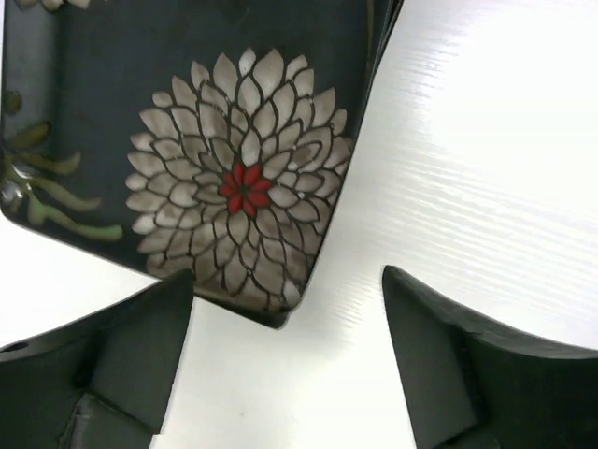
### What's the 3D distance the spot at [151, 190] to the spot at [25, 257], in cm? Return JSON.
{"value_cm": 14.2}

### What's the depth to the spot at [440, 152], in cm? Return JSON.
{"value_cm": 19.5}

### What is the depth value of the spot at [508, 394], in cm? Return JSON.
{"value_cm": 6.1}

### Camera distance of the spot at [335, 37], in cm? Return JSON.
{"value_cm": 16.3}

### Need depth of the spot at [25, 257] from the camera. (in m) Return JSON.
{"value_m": 0.267}

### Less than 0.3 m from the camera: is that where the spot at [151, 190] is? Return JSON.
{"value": true}

